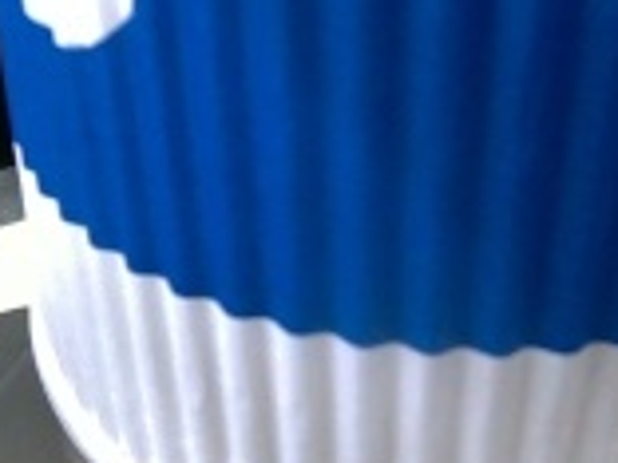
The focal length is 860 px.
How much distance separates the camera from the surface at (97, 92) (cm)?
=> 4.7 cm from the camera.
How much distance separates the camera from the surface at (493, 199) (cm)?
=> 4.3 cm from the camera.
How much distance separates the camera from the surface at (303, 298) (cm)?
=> 4.7 cm from the camera.
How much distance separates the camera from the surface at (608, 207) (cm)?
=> 4.3 cm from the camera.
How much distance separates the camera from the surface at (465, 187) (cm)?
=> 4.3 cm from the camera.
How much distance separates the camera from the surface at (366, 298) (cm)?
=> 4.6 cm from the camera.
